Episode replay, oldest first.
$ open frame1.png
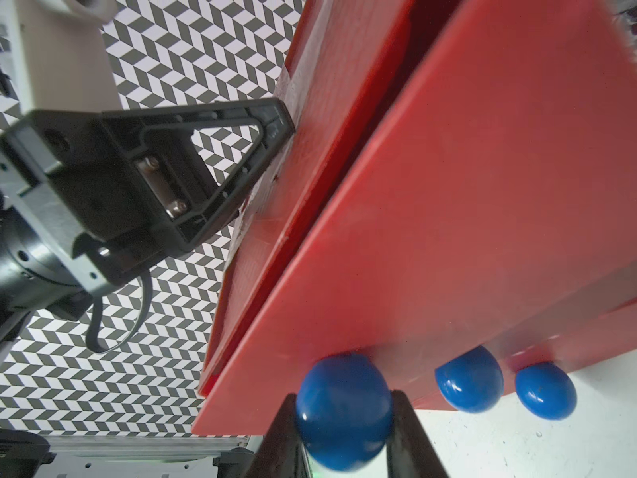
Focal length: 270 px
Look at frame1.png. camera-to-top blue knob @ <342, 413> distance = 7.3 cm
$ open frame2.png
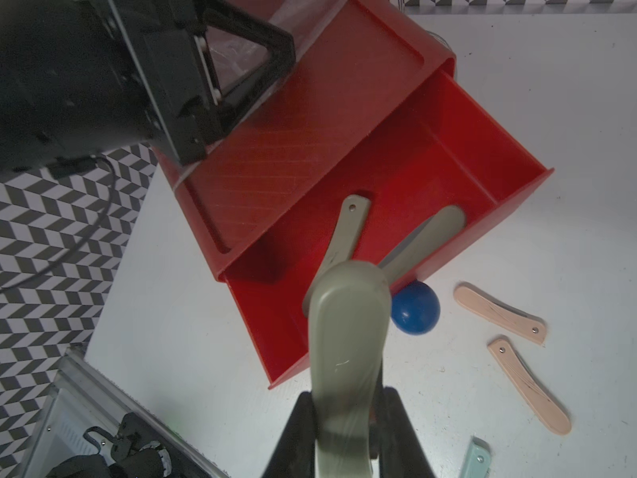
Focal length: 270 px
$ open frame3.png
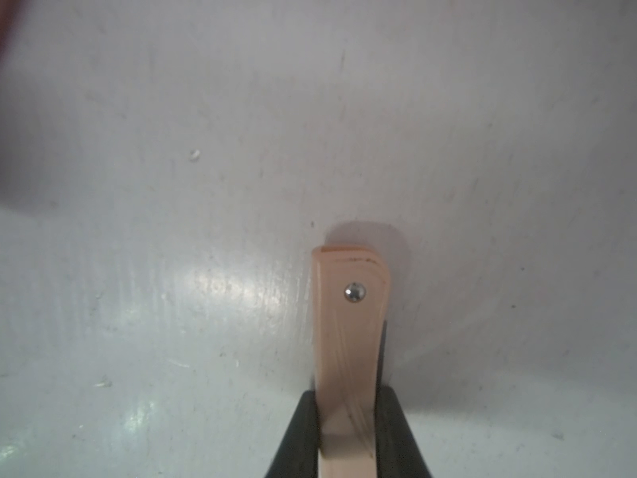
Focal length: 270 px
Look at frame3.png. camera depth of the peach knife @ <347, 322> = 7.2 cm
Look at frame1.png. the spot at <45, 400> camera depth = 59.2 cm
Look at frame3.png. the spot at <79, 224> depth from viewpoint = 8.1 cm
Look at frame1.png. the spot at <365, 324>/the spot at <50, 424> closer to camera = the spot at <365, 324>
